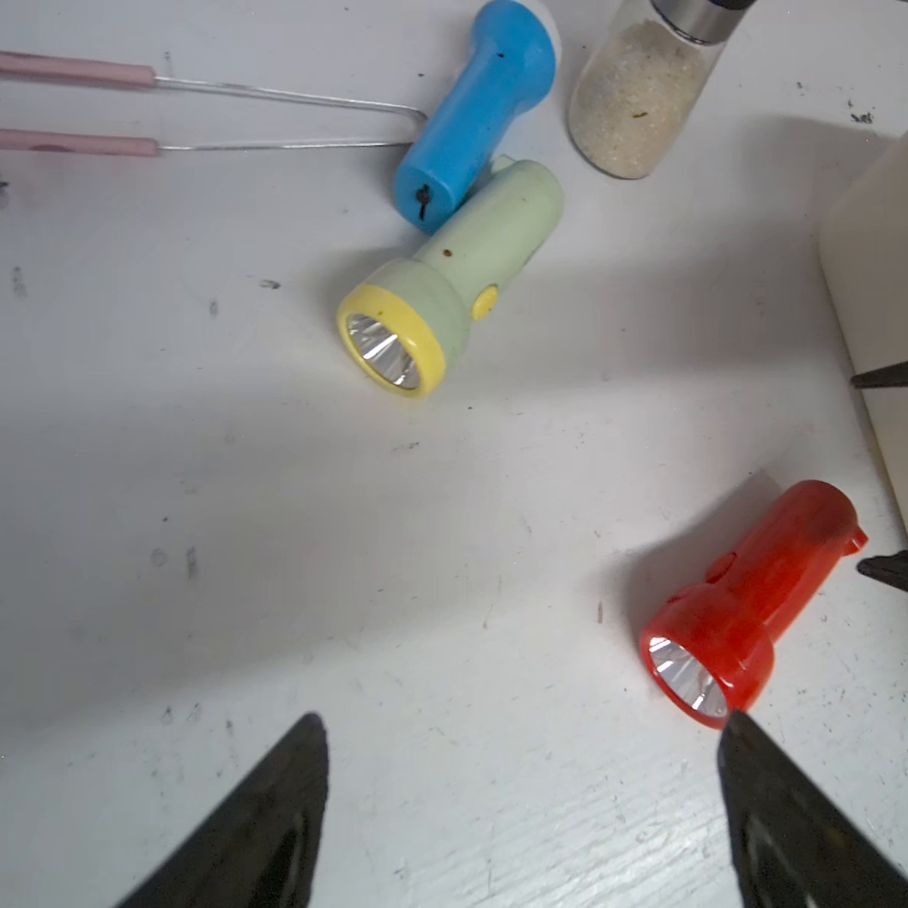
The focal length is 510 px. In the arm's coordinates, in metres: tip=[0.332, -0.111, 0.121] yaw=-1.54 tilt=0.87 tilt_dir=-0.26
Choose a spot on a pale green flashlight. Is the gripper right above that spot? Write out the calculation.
Pale green flashlight: pixel (405, 319)
Where the gripper would land: (427, 689)
Gap right in the image: about -0.023 m
Gap up in the image: about 0.116 m
Image right, in the arm's axes = (cos(yaw), sin(yaw)) = (cos(-1.54), sin(-1.54)) = (0.031, -1.000)
Image up, in the arm's axes = (-sin(yaw), cos(yaw)) = (1.000, 0.031)
Move = gap right * image right + gap up * image up = -0.023 * (0.031, -1.000) + 0.116 * (1.000, 0.031) = (0.115, 0.027) m
Target = tip + move = (0.332, -0.111) + (0.115, 0.027) = (0.447, -0.084) m
Distance to move = sqrt(0.115^2 + 0.027^2) = 0.118 m
Lined up (within 0.02 m)? 0.118 >= 0.02, so no
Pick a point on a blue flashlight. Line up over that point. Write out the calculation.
Blue flashlight: pixel (505, 80)
Where the gripper would land: (427, 689)
Gap right in the image: about 0.014 m
Gap up in the image: about 0.248 m
Image right, in the arm's axes = (cos(yaw), sin(yaw)) = (cos(-1.54), sin(-1.54)) = (0.031, -1.000)
Image up, in the arm's axes = (-sin(yaw), cos(yaw)) = (1.000, 0.031)
Move = gap right * image right + gap up * image up = 0.014 * (0.031, -1.000) + 0.248 * (1.000, 0.031) = (0.248, -0.006) m
Target = tip + move = (0.332, -0.111) + (0.248, -0.006) = (0.580, -0.117) m
Distance to move = sqrt(0.248^2 + (-0.006)^2) = 0.248 m
Already lined up (within 0.02 m)? 0.248 >= 0.02, so no
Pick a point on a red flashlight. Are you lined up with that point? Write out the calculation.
Red flashlight: pixel (707, 645)
Where the gripper would land: (427, 689)
Gap right in the image: about 0.094 m
Gap up in the image: about 0.014 m
Image right, in the arm's axes = (cos(yaw), sin(yaw)) = (cos(-1.54), sin(-1.54)) = (0.031, -1.000)
Image up, in the arm's axes = (-sin(yaw), cos(yaw)) = (1.000, 0.031)
Move = gap right * image right + gap up * image up = 0.094 * (0.031, -1.000) + 0.014 * (1.000, 0.031) = (0.017, -0.094) m
Target = tip + move = (0.332, -0.111) + (0.017, -0.094) = (0.349, -0.205) m
Distance to move = sqrt(0.017^2 + (-0.094)^2) = 0.096 m
Lined up (within 0.02 m)? 0.096 >= 0.02, so no
